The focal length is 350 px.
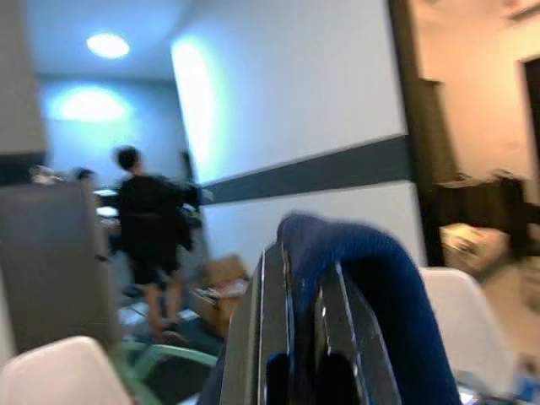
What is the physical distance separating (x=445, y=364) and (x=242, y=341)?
5.5cm

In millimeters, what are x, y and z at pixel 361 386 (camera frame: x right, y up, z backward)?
(16, -33, -61)

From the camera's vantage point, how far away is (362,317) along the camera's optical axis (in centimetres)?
7.1

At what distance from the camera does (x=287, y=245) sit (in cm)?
9.6

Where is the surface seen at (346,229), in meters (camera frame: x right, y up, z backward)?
(0.019, -0.007, -0.085)

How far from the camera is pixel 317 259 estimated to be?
8.0 cm

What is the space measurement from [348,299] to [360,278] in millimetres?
20

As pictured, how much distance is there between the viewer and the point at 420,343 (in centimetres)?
8.6

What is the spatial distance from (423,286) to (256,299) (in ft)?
0.15

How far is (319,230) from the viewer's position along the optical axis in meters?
0.09

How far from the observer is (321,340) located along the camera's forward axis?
0.07 m

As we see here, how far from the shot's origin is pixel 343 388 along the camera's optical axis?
0.06 meters

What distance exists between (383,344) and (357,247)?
2.3 cm

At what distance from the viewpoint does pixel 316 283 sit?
3.05 inches

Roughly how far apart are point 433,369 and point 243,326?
0.05 meters

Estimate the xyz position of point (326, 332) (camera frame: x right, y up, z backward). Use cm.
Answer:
(1.1, -2.5, -6.7)

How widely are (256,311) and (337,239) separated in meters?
0.03

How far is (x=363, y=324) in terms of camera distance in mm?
70
